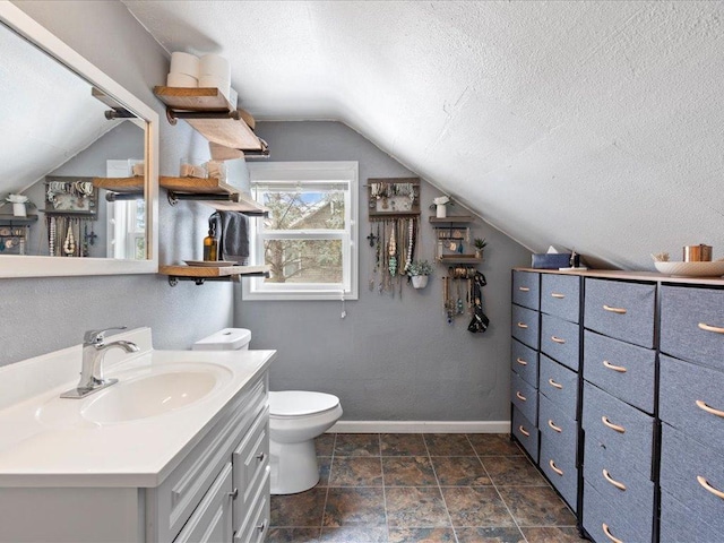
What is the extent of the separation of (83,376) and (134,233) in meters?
0.58

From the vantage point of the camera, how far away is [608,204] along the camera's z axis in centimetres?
141

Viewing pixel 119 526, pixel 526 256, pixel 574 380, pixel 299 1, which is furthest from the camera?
pixel 526 256

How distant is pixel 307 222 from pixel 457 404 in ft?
5.63

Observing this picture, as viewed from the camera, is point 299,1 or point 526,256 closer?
point 299,1

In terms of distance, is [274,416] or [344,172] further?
[344,172]

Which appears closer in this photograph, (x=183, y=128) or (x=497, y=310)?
(x=183, y=128)

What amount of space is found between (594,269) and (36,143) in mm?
2499

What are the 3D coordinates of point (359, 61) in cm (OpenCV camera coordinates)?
(-1, -91, 158)

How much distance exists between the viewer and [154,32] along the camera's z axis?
62.2 inches

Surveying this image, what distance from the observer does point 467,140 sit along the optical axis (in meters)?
1.67

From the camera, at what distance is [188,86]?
5.34 feet

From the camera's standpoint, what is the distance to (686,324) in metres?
1.12

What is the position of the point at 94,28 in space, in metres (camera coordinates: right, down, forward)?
(-0.91, -0.83, 1.25)

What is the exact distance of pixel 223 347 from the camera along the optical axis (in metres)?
1.93

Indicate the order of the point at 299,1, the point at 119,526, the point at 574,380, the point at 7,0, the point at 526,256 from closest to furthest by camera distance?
the point at 119,526, the point at 7,0, the point at 299,1, the point at 574,380, the point at 526,256

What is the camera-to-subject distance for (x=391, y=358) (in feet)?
8.66

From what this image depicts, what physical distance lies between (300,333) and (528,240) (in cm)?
169

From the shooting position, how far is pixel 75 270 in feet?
3.75

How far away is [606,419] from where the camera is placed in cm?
149

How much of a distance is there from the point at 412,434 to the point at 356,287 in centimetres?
112

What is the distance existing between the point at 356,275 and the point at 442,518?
1495mm

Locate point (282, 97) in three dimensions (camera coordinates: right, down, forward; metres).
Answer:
(-0.49, -1.06, 2.25)
